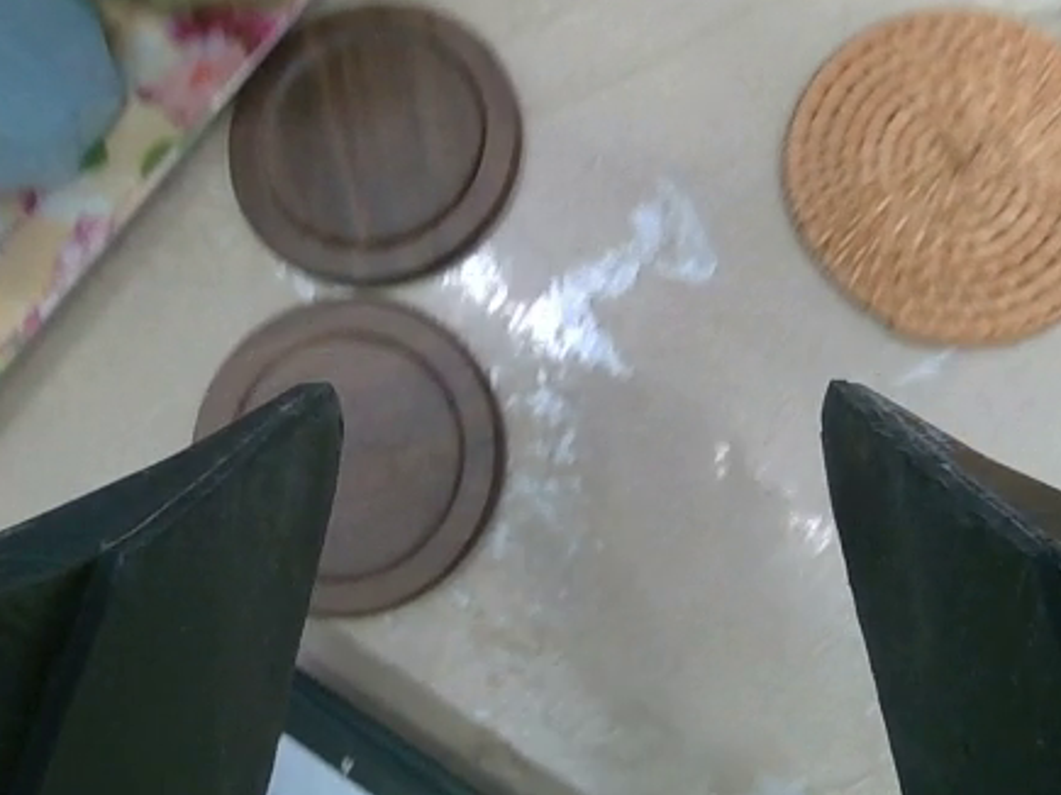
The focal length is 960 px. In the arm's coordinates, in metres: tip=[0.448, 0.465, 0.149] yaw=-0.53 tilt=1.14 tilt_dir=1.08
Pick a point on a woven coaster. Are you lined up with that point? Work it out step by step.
Woven coaster: pixel (962, 174)
Where the gripper would land if it went straight down: (619, 468)
Offset right in the image ≈ 0.099 m
Offset up in the image ≈ 0.082 m
Image right, in the arm's axes = (cos(yaw), sin(yaw)) = (cos(-0.53), sin(-0.53)) = (0.863, -0.506)
Image up, in the arm's axes = (-sin(yaw), cos(yaw)) = (0.506, 0.863)
Move = offset right × image right + offset up × image up = 0.099 × (0.863, -0.506) + 0.082 × (0.506, 0.863) = (0.127, 0.021) m
New position = tip + move = (0.448, 0.465) + (0.127, 0.021) = (0.575, 0.486) m
Distance to move = √(0.127² + 0.021²) = 0.129 m
Lined up (within 0.02 m)? 0.129 ≥ 0.02, so no
